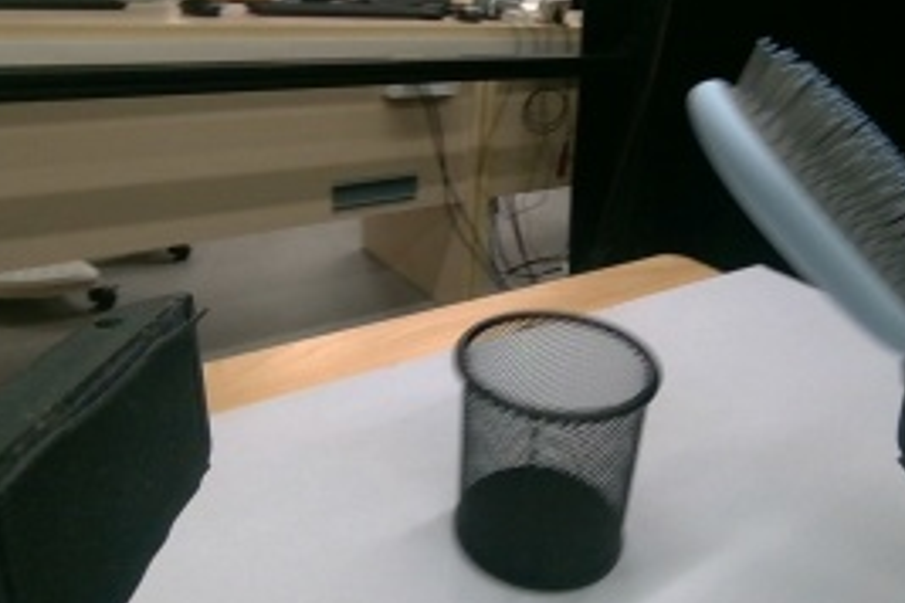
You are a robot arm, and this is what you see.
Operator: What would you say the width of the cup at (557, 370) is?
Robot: Looks like 7.4 centimetres.
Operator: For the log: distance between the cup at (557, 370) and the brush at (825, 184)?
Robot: Looks like 16.4 centimetres.
